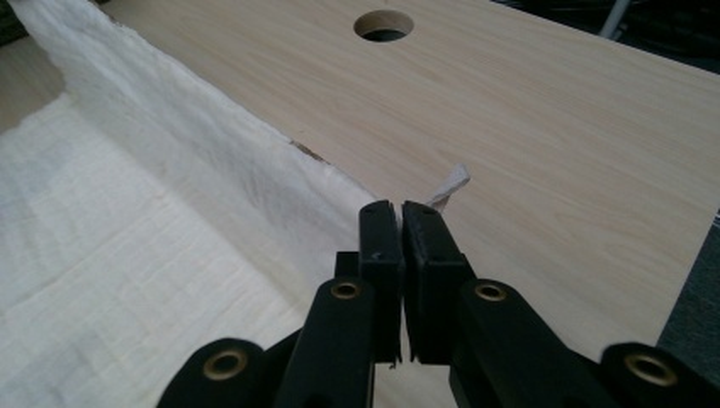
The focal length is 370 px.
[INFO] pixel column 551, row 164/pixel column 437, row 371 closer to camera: pixel column 437, row 371
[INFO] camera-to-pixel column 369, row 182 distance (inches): 8.3
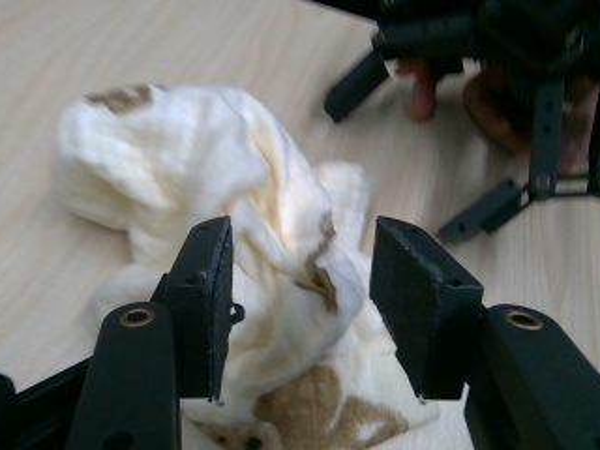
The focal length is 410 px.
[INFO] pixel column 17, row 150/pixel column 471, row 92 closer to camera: pixel column 17, row 150
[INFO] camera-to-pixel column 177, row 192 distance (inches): 6.2
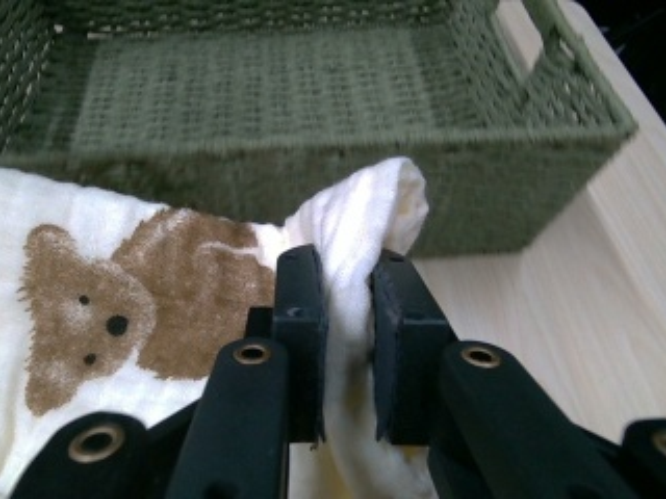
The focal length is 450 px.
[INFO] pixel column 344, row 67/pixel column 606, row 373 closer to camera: pixel column 606, row 373
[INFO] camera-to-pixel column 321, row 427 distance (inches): 3.1
